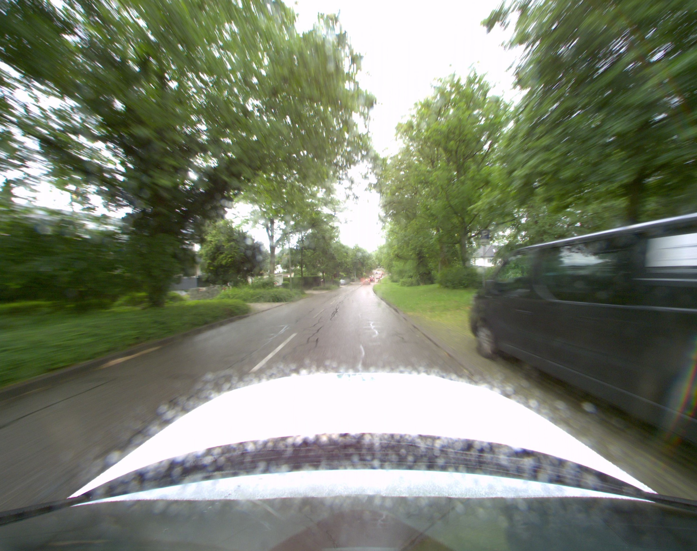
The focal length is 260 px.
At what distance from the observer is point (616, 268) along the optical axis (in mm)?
2252

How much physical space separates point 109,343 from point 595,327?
8.50 m

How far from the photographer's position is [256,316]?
1207cm

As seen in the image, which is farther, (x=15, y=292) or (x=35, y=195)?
(x=15, y=292)

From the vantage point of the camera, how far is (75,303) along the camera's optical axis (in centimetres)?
835

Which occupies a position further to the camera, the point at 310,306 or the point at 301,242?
the point at 301,242

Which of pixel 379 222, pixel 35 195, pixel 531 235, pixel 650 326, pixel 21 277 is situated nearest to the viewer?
pixel 650 326

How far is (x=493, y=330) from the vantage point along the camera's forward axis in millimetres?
4367

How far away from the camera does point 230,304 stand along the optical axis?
12.2 metres

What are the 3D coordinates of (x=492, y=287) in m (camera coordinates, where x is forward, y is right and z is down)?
(4.44, 2.36, 0.22)

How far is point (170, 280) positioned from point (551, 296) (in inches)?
464

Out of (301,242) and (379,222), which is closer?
(379,222)

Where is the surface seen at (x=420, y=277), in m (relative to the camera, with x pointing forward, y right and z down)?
(37.00, 9.52, 0.52)

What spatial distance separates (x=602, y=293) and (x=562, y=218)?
2534 centimetres

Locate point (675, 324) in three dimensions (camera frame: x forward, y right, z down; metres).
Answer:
(1.85, 2.28, 0.35)

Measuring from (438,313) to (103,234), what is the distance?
13199 millimetres

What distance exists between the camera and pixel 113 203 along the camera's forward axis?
9560mm

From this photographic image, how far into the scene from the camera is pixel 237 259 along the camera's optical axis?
81.3ft

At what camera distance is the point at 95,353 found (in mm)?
5458

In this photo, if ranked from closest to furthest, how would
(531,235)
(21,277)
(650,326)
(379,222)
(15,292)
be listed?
(650,326) < (21,277) < (15,292) < (379,222) < (531,235)

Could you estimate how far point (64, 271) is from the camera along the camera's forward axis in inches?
266

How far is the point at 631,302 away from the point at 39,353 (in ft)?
26.6

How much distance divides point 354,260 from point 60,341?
70.8m
